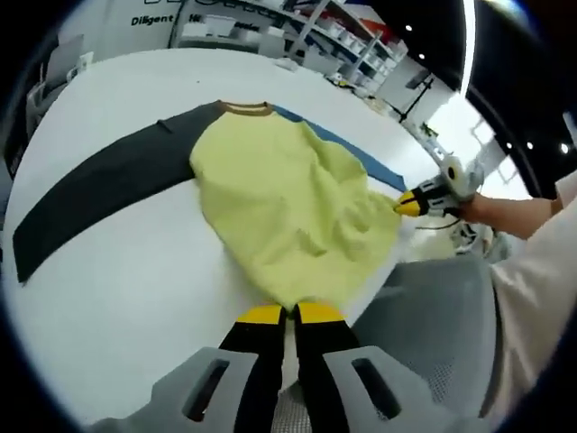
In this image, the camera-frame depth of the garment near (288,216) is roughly 22.4 cm.
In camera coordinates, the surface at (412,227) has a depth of 39.9 cm.
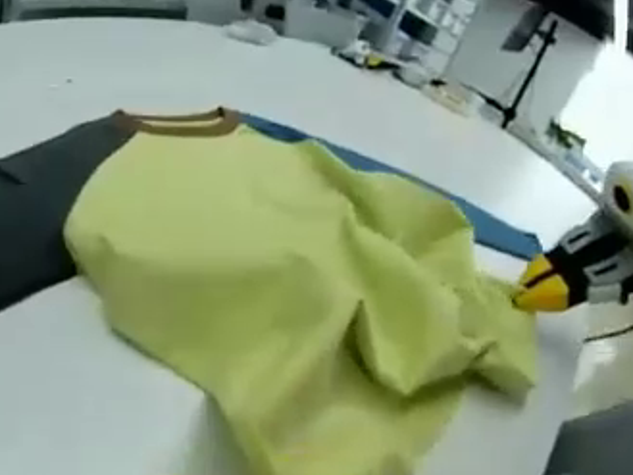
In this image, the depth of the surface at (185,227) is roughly 24.9 cm.
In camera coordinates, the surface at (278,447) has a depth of 15.3 cm.
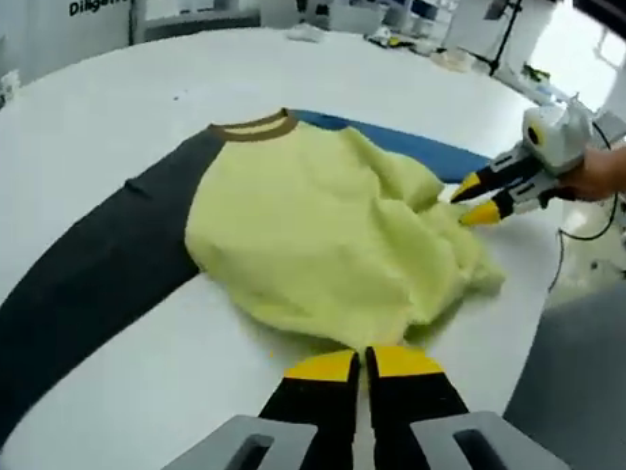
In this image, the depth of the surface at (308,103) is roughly 46.2 cm.
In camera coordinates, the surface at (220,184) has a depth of 28.7 cm.
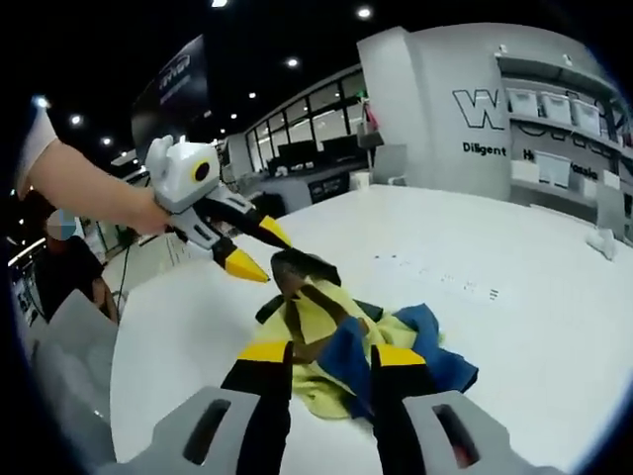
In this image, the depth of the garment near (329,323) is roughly 20.8 cm.
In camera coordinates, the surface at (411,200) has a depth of 72.1 cm.
